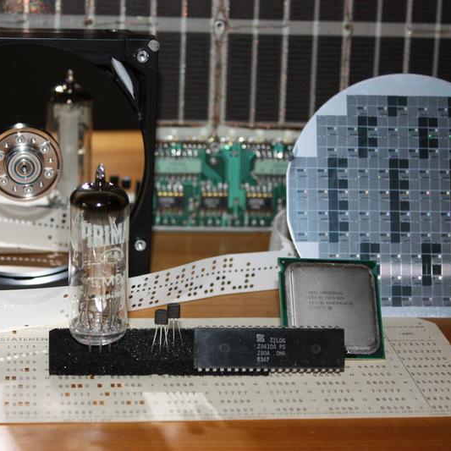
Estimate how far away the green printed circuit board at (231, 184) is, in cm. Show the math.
Edge pixels: (155, 184), (284, 184)
Real size ≈ 5.9 cm
Apparent size = 284 − 155 = 129 px
Focal length ≈ 1210 px
Depth = focal length × real size / apparent size = 1210 × 5.9 / 129 = 55.3 cm
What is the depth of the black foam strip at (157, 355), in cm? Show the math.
Edge pixels: (48, 372), (266, 372)
Real size ≈ 7.4 cm
Apparent size = 266 − 48 = 218 px
Depth = focal length × real size / apparent size = 1210 × 7.4 / 218 = 41.1 cm
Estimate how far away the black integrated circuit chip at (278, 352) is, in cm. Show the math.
Edge pixels: (193, 349), (345, 349)
Real size ≈ 5.2 cm
Apparent size = 345 − 193 = 152 px
Depth = focal length × real size / apparent size = 1210 × 5.2 / 152 = 41.4 cm
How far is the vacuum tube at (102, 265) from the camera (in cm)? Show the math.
Edge pixels: (99, 165), (98, 345)
Real size ≈ 6.5 cm
Apparent size = √((99 − 98)² + (345 − 165)²) = 180 px
Depth = focal length × real size / apparent size = 1210 × 6.5 / 180 = 43.7 cm
